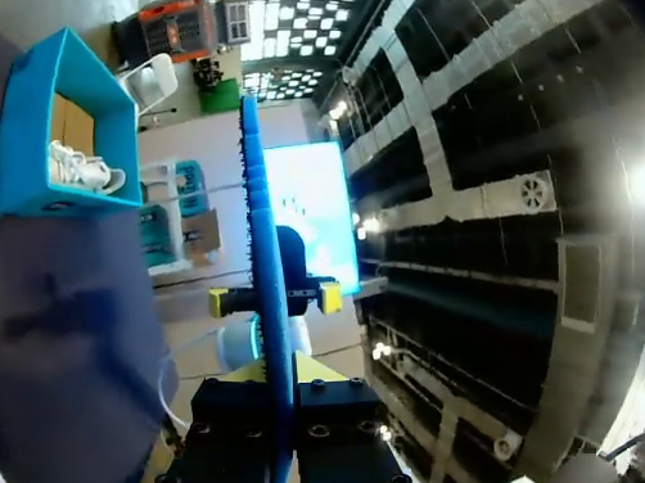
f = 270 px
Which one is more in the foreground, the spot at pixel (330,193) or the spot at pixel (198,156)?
spot at pixel (330,193)
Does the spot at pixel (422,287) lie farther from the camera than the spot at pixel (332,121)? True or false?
False.
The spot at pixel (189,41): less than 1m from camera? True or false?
False.
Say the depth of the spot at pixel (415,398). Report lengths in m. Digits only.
5.65
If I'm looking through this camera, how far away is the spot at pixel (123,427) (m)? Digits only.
0.39
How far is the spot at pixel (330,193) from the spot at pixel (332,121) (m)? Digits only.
6.57
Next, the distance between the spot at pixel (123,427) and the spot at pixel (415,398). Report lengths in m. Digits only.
6.88
